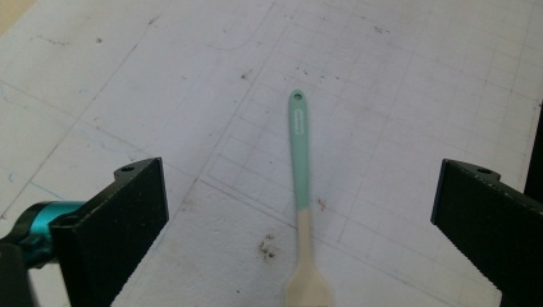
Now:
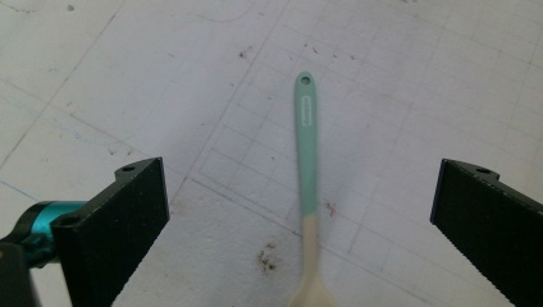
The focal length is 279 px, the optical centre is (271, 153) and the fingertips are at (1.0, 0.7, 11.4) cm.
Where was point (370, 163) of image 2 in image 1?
[355, 165]
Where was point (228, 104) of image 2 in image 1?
[232, 117]
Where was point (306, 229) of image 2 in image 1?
[300, 222]
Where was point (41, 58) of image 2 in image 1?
[73, 81]
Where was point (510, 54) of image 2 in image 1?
[469, 73]
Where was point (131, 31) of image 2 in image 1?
[149, 58]
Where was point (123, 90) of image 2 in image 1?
[142, 106]
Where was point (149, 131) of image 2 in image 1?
[164, 140]
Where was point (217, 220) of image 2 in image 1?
[223, 216]
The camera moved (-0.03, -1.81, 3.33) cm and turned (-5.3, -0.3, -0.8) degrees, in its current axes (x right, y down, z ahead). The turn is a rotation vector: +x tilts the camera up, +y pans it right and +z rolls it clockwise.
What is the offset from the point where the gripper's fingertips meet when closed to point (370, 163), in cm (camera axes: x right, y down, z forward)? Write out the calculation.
Same point in image 1: (355, 165)
Lens distortion: small
With the camera's turn undone = (355, 165) rotated by (5.3, 0.3, 0.8) degrees = (357, 140)
Disparity in y = 140 - 163 = -23 px
Pixels from centre = 140 - 153 = -13 px
Depth = (focal length * move down - pixels from centre * move ahead) / disparity = (279 * (-1.81) - (-13) * 3.33) / (-23) = (-504.99 - (-43.29)) / (-23) = -461.7 / (-23) = 20.1 cm
Right of the camera = (x - centre x) * depth / focal length = (370 - 271) * 20.1 / 279 = 7.1 cm
Down from the camera = (y - centre y) * depth / focal length = (163 - 153) * 20.1 / 279 = 0.7 cm
From the fingertips = (right, down, depth) - fingertips = (7.1, 0.7, 20.1) - (1.0, 0.7, 11.4) = (6.1, 0.0, 8.7) cm
Between the fingers? no
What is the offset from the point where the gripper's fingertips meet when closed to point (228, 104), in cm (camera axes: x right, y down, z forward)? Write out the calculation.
Same point in image 1: (232, 117)
Lens distortion: small
With the camera's turn undone = (232, 117) rotated by (5.3, 0.3, 0.8) degrees = (234, 90)
Disparity in y = 90 - 104 = -14 px
Pixels from centre = 90 - 153 = -63 px
Depth = (focal length * move down - pixels from centre * move ahead) / disparity = (279 * (-1.81) - (-63) * 3.33) / (-14) = (-504.99 - (-209.79)) / (-14) = -295.2 / (-14) = 21.1 cm
Right of the camera = (x - centre x) * depth / focal length = (228 - 271) * 21.1 / 279 = -3.3 cm
Down from the camera = (y - centre y) * depth / focal length = (104 - 153) * 21.1 / 279 = -3.7 cm
From the fingertips = (right, down, depth) - fingertips = (-3.3, -3.7, 21.1) - (1.0, 0.7, 11.4) = (-4.3, -4.4, 9.7) cm
Between the fingers? no
